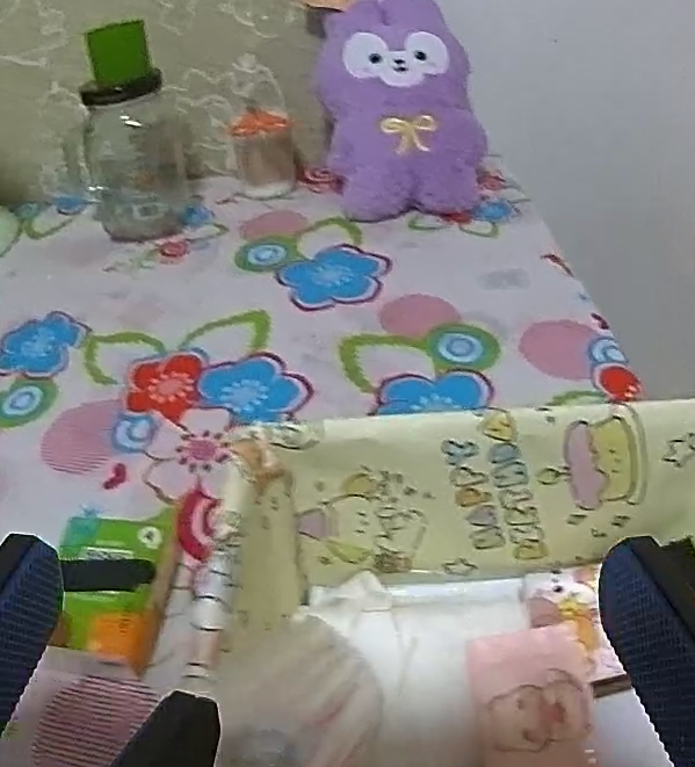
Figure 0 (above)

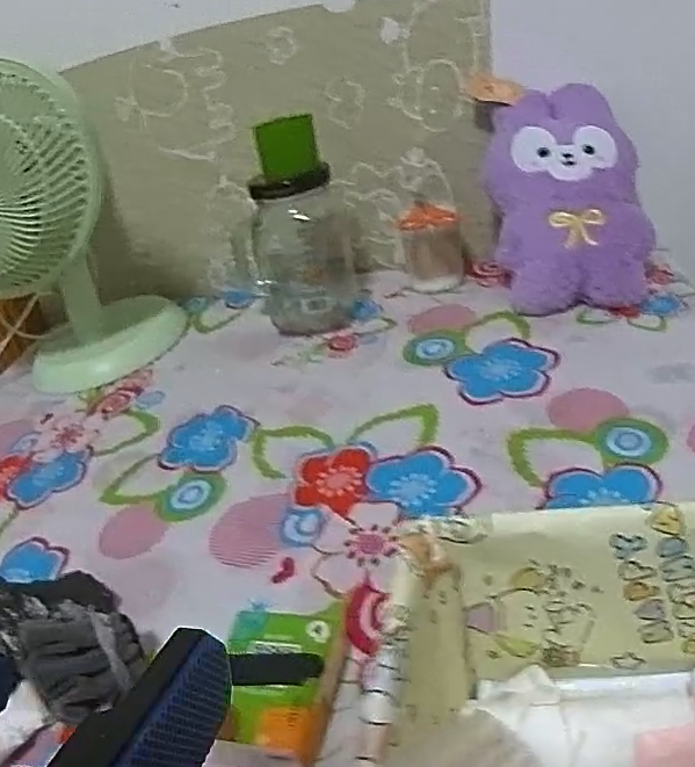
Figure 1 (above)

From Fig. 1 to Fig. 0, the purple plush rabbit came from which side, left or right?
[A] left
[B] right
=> B
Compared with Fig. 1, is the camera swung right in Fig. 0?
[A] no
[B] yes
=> B
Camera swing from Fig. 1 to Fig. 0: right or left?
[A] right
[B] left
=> A
